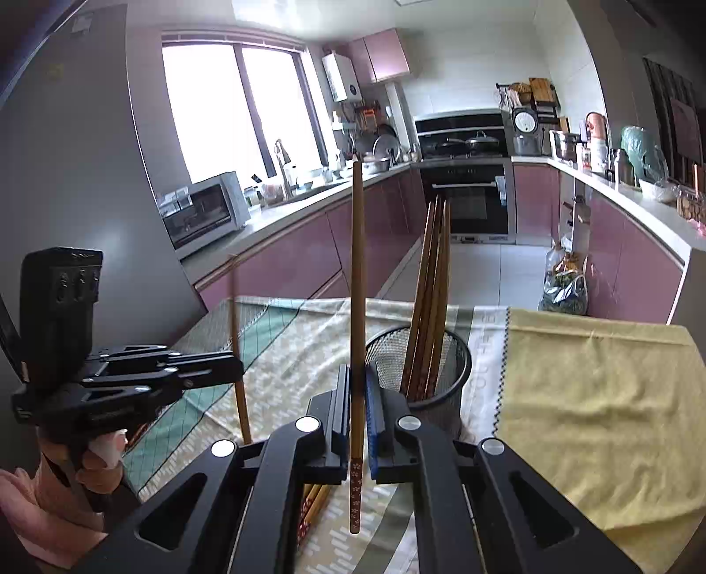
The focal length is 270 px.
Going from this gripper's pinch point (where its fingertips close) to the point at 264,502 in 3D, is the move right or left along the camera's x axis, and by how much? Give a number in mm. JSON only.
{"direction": "left", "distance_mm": 22}

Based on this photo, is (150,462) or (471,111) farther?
(471,111)

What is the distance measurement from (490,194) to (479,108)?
920 mm

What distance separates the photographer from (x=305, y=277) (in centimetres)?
113.3

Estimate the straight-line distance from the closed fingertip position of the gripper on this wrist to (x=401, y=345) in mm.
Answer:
113

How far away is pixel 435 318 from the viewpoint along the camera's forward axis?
0.210m

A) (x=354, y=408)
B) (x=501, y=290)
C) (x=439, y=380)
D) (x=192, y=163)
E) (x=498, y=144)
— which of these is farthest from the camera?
(x=498, y=144)

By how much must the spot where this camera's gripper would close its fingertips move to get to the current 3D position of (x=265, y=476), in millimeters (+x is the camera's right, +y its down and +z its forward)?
(-24, 7, -73)

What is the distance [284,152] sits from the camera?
1.368 m

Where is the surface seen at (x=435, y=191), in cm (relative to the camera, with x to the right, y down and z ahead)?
(72.1, -101.8, 218.8)

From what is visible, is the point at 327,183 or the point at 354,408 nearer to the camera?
the point at 354,408

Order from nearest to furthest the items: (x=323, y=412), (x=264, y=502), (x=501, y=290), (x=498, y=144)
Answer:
(x=264, y=502)
(x=323, y=412)
(x=501, y=290)
(x=498, y=144)

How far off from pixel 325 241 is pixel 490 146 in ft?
5.898

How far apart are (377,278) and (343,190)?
0.634 metres

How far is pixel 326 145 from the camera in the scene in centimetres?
218.1

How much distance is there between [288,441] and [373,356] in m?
0.163

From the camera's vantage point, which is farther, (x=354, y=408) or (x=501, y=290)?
(x=501, y=290)

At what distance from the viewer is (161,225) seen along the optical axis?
513mm

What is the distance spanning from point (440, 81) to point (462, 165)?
105.9 cm

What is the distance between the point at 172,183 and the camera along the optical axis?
3.345ft

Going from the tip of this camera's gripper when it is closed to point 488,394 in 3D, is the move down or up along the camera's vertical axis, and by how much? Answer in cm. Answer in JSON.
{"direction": "down", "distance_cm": 5.8}

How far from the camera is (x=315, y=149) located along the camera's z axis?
2.184 m

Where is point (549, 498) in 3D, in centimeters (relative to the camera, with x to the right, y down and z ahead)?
(4.8, 4.8, 4.0)

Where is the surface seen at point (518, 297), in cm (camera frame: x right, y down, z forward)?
(103.9, -5.1, 149.5)

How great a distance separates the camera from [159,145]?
891mm

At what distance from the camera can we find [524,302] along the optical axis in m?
1.449

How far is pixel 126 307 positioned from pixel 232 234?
0.588m
